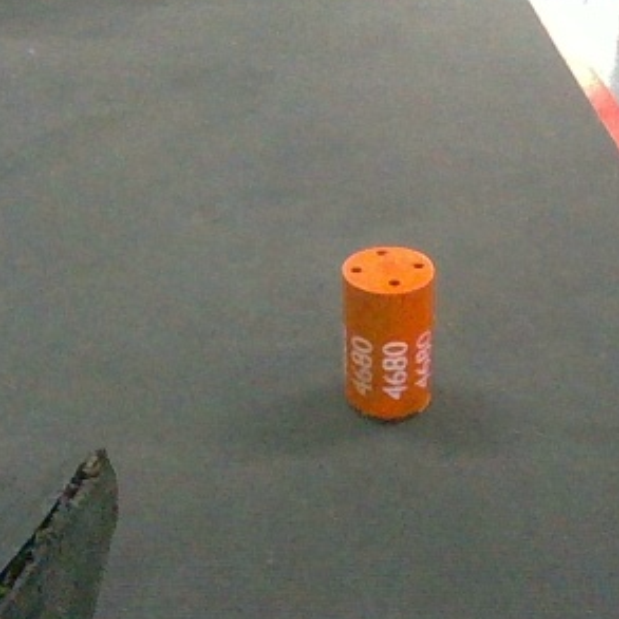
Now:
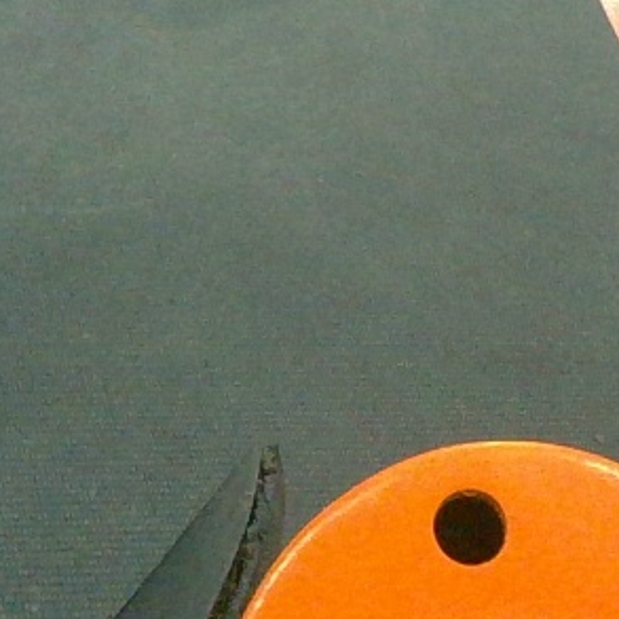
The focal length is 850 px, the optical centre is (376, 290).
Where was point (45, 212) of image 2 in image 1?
[262, 344]
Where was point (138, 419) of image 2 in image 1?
[330, 458]
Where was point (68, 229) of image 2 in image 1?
[278, 353]
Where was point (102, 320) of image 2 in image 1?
[304, 403]
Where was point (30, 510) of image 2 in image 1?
[264, 506]
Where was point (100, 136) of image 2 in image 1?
[295, 301]
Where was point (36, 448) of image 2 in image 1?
[266, 473]
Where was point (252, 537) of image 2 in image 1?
on the gripper
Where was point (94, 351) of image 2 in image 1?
[299, 421]
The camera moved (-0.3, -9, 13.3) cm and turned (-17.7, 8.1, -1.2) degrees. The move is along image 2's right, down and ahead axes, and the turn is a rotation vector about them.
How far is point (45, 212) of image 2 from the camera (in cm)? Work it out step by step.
In image 1: (262, 344)
Lens distortion: small
Without the rotation = (262, 344) rotated by (17.7, -8.1, 1.2) degrees = (132, 70)
Parallax in y = 70 − 212 = -142 px
Pixels from centre = 70 − 290 = -220 px
Depth = (focal length × move down − pixels from centre × move ahead) / parallax = (850 × (-9) − (-220) × 13.3) / (-142) = (-7650 − (-2926)) / (-142) = -4724 / (-142) = 33.3 cm
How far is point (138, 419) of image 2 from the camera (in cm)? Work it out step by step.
In image 1: (330, 458)
Lens distortion: small
Without the rotation = (330, 458) rotated by (17.7, -8.1, 1.2) degrees = (207, 191)
Parallax in y = 191 − 419 = -228 px
Pixels from centre = 191 − 290 = -99 px
Depth = (focal length × move down − pixels from centre × move ahead) / parallax = (850 × (-9) − (-99) × 13.3) / (-228) = (-7650 − (-1316.7)) / (-228) = -6333.3 / (-228) = 27.8 cm
